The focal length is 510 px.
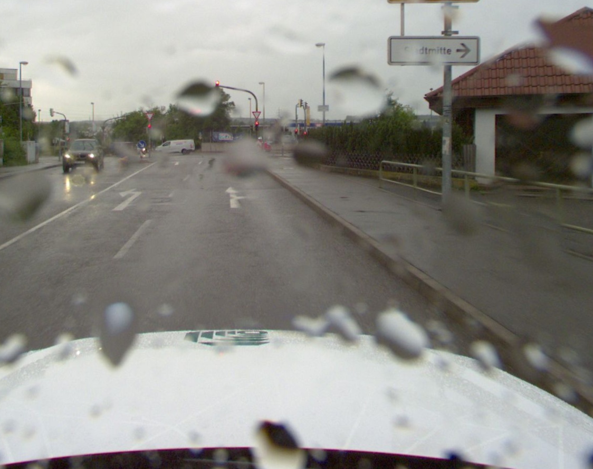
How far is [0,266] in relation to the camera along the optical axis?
5.91m

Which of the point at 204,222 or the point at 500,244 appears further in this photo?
the point at 204,222

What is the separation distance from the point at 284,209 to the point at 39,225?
477 cm

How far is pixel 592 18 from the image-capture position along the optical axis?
15761 millimetres

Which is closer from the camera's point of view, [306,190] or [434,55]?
[434,55]

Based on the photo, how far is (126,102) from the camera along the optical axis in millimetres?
33351

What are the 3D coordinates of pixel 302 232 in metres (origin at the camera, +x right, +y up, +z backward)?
(0.04, 0.05, -8.28)

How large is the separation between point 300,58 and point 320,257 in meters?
4.23

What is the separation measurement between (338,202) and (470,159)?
17.6 ft

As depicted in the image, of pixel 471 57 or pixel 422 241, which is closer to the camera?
pixel 422 241

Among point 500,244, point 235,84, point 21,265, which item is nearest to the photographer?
point 21,265

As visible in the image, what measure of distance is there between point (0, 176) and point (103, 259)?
1602cm

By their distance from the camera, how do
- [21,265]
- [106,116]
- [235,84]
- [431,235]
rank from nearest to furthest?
1. [21,265]
2. [431,235]
3. [106,116]
4. [235,84]

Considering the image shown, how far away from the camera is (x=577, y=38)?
51.4ft

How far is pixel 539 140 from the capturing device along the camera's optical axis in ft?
52.9

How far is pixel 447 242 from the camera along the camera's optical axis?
7100 mm

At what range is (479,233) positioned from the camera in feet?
25.7

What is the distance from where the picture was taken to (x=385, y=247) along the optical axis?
6727 millimetres

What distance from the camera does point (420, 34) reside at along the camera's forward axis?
912 cm

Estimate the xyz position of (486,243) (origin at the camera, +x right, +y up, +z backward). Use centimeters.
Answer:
(235, -6, -709)

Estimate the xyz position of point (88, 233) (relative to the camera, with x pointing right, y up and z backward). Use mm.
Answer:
(-3357, -12, -7952)

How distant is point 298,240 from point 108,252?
107 inches

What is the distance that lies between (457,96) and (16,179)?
54.8ft
